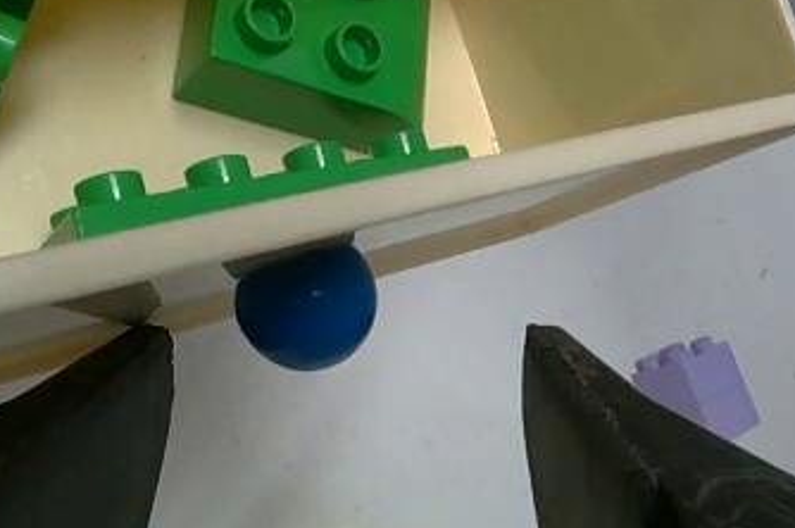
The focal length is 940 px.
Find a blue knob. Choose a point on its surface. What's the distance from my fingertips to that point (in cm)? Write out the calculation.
Where the fingertips would meet: pixel (341, 345), depth ≈ 14.9 cm
Blue knob: pixel (305, 308), depth ≈ 12.3 cm
Ahead = object depth - fingertip depth = 12.3 - 14.9 = -2.6 cm
Right of the fingertips ≈ -0.4 cm
Down from the fingertips ≈ -0.8 cm
Total distance = √(ahead² + right² + down²) = √((-2.6)² + (-0.4)² + (-0.8)²) = 2.7 cm
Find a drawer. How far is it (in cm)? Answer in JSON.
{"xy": [617, 51], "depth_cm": 16.9}
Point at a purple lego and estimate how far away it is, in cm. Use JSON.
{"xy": [691, 379], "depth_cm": 39.4}
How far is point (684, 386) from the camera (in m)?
0.396
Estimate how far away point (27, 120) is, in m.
0.160
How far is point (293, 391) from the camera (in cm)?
33.7
